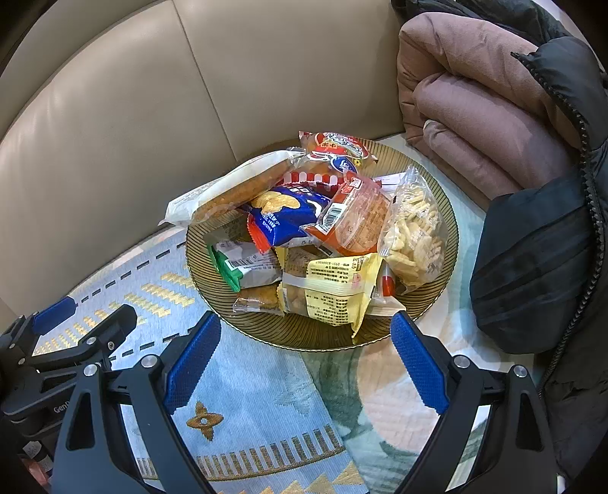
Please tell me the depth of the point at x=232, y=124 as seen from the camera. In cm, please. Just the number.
26

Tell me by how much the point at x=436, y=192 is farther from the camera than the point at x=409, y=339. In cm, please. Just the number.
12

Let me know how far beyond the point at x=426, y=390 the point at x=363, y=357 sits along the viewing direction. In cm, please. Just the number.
12

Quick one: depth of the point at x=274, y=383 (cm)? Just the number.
19

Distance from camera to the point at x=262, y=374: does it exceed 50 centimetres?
No

